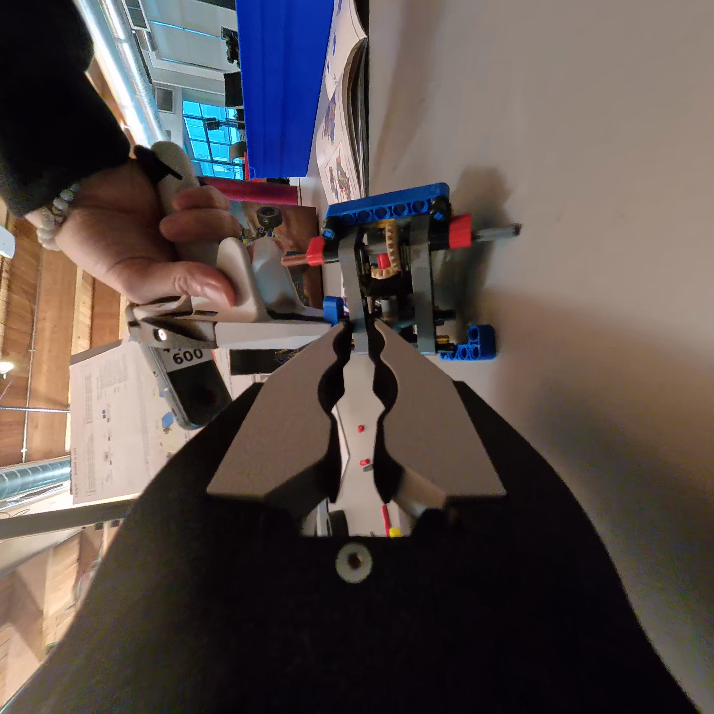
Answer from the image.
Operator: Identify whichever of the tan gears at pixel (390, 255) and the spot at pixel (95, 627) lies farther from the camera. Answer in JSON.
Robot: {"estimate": "tan gears at pixel (390, 255)"}
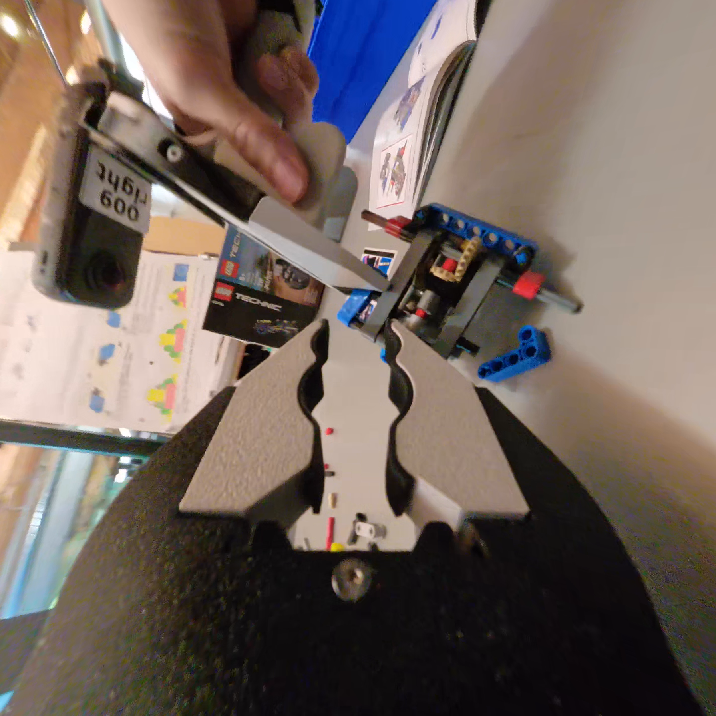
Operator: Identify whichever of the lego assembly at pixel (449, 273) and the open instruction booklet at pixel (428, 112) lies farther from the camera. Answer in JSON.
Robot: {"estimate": "open instruction booklet"}
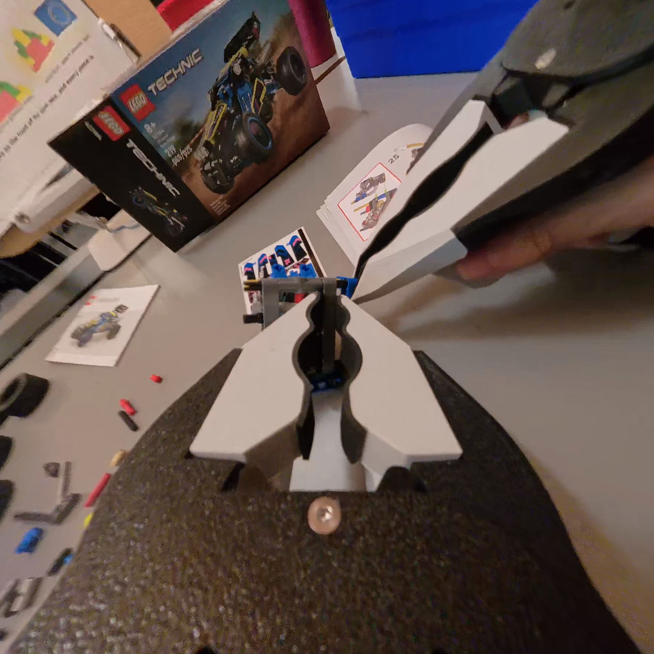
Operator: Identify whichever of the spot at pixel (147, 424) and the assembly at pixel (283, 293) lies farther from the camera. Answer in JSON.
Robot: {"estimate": "spot at pixel (147, 424)"}
